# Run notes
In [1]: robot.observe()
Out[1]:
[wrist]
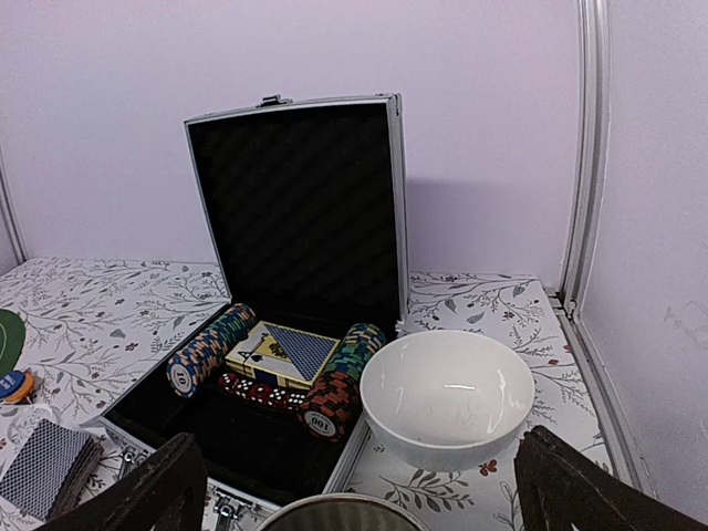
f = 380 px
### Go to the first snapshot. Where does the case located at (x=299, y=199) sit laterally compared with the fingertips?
left by 4.9 cm

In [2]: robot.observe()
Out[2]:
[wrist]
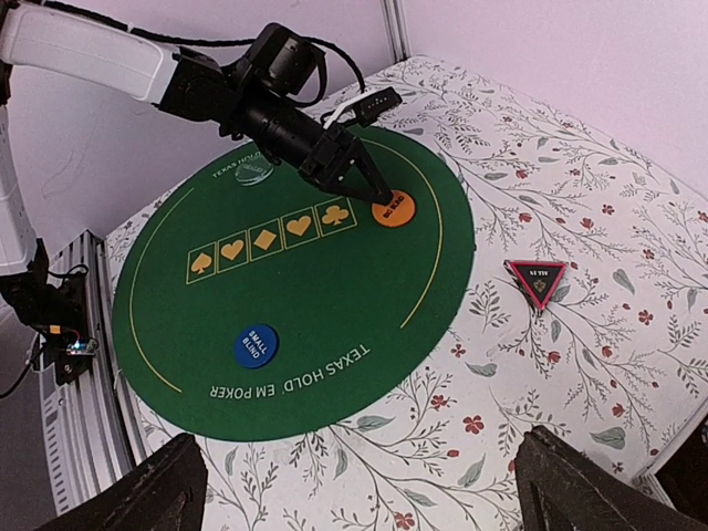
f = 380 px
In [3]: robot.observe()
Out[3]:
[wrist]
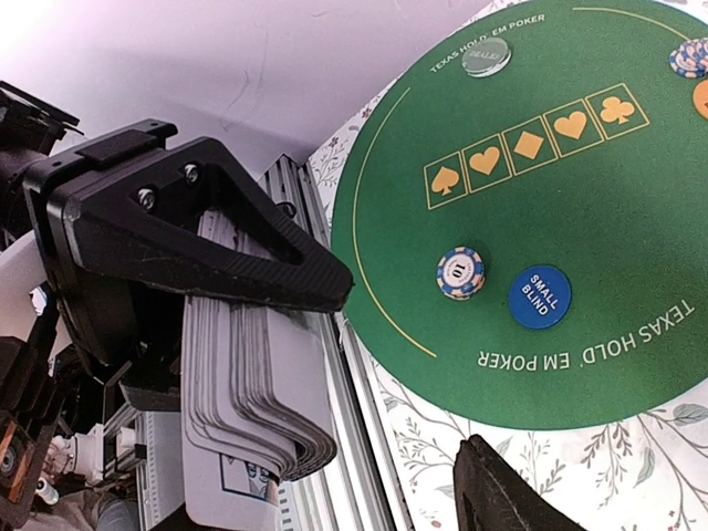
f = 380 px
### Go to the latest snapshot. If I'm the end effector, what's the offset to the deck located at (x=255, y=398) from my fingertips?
left by 2.3 cm, up by 2.8 cm and back by 0.5 cm

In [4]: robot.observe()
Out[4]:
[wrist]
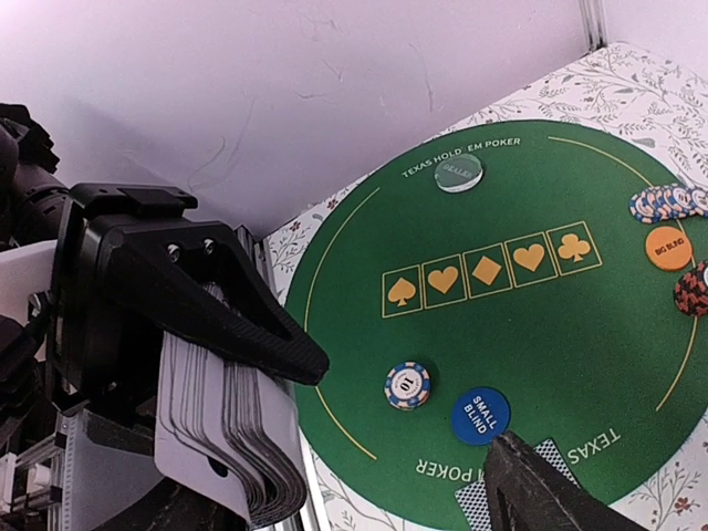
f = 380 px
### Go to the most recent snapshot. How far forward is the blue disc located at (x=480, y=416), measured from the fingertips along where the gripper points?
13.5 cm

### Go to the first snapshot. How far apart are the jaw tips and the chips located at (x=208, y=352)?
26.7 cm

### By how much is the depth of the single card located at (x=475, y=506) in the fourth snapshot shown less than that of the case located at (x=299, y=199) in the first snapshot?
8.8 cm

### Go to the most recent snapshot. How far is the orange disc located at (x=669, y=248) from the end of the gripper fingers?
34.3 cm

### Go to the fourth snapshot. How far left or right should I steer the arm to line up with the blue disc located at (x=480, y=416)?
right by 10.0 cm

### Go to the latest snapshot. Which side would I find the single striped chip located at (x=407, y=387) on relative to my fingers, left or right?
right

